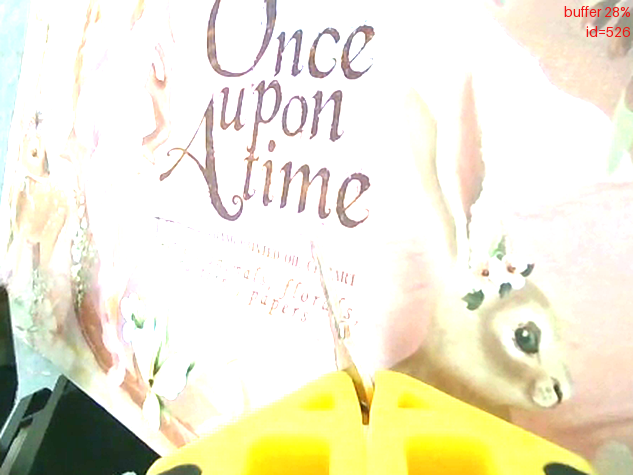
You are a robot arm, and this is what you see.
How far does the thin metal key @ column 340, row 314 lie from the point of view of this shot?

106 mm

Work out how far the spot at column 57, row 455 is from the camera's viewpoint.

196 mm

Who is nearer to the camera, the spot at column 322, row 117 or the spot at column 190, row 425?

the spot at column 322, row 117

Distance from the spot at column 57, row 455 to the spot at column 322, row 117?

154 mm

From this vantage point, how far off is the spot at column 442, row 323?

90 mm

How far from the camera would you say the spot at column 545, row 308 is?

79 mm

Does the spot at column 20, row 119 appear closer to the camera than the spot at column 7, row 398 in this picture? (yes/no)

no

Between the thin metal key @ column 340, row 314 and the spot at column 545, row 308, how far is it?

40 mm

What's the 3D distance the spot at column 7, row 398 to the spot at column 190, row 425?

80 mm

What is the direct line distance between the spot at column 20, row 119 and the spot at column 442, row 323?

197 mm

